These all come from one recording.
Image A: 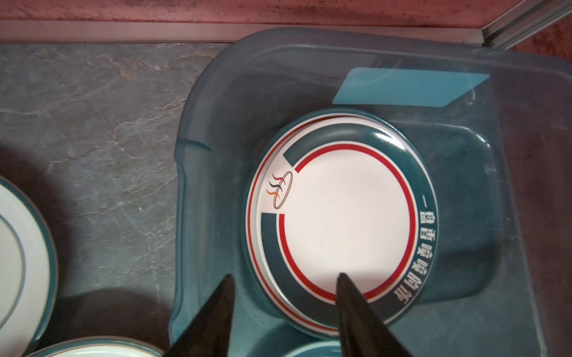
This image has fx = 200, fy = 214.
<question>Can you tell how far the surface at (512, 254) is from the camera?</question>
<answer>0.243 m</answer>
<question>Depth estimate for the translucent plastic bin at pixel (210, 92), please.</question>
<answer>0.121 m</answer>
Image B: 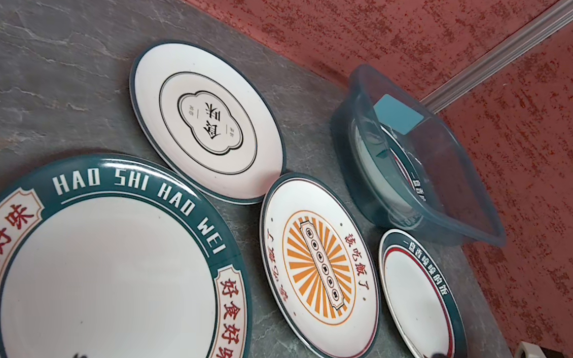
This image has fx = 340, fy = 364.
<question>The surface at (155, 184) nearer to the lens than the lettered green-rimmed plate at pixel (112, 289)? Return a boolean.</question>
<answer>False</answer>
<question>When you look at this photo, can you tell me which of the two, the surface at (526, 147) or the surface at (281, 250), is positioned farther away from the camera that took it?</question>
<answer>The surface at (526, 147)</answer>
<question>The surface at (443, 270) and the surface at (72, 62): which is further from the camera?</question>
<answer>The surface at (443, 270)</answer>
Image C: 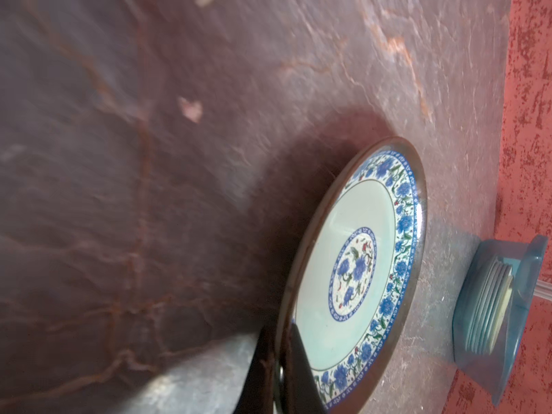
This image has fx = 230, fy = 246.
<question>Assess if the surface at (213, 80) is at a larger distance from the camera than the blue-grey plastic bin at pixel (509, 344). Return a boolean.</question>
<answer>False</answer>
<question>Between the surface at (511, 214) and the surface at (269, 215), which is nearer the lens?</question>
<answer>The surface at (269, 215)</answer>
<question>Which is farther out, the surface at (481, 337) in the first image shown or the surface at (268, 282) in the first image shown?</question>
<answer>The surface at (481, 337) in the first image shown</answer>
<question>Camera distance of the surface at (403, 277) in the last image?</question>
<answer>0.174 m</answer>
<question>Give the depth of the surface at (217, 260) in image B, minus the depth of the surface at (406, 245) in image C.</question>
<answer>0.101 m</answer>
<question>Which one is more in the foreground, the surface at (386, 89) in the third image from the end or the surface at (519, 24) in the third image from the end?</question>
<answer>The surface at (386, 89) in the third image from the end</answer>
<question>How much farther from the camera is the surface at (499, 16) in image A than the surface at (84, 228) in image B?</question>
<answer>0.067 m</answer>
